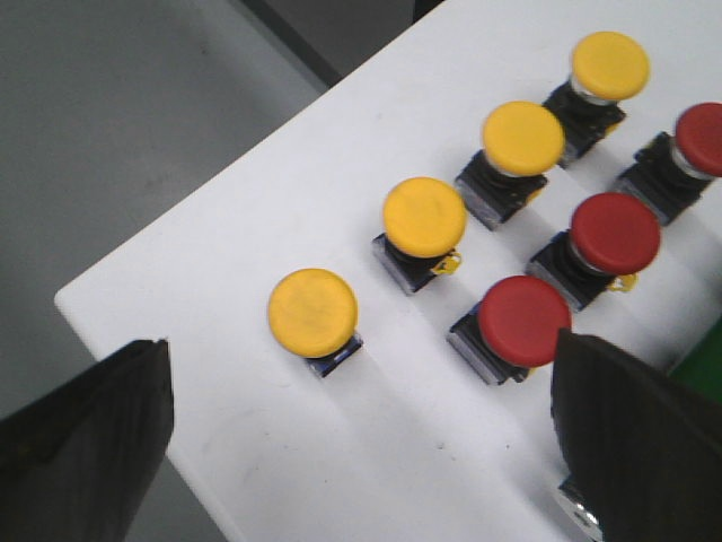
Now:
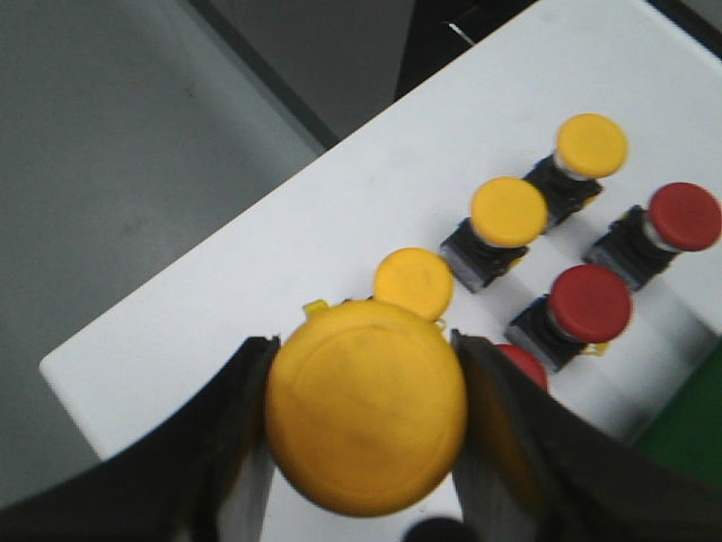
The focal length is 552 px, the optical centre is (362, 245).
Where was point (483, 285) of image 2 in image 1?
[501, 220]
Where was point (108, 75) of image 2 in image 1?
[121, 33]
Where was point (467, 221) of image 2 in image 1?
[481, 153]
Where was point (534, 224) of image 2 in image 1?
[550, 149]
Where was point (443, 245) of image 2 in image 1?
[458, 180]
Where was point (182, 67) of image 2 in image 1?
[194, 23]
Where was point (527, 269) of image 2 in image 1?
[547, 204]
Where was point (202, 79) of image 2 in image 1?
[215, 35]
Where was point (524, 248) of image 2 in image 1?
[542, 179]
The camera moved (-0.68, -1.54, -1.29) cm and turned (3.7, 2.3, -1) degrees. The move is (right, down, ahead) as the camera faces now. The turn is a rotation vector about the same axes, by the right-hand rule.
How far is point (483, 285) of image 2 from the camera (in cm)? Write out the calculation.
In image 1: (501, 220)
Lens distortion: small
Without the rotation = (501, 220) rotated by (-3.7, -2.3, 1) degrees = (478, 258)
Disparity in y = 258 - 285 = -27 px
Pixels from centre = 258 - 245 = 13 px
Depth = (focal length * move down - pixels from centre * move ahead) / disparity = (552 * (-1.54) - 13 * (-1.29)) / (-27) = (-850.08 - (-16.77)) / (-27) = -833.31 / (-27) = 30.9 cm
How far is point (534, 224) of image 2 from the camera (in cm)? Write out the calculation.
In image 1: (550, 149)
Lens distortion: small
Without the rotation = (550, 149) rotated by (-3.7, -2.3, 1) degrees = (525, 189)
Disparity in y = 189 - 224 = -35 px
Pixels from centre = 189 - 245 = -56 px
Depth = (focal length * move down - pixels from centre * move ahead) / disparity = (552 * (-1.54) - (-56) * (-1.29)) / (-35) = (-850.08 - 72.24) / (-35) = -922.32 / (-35) = 26.4 cm
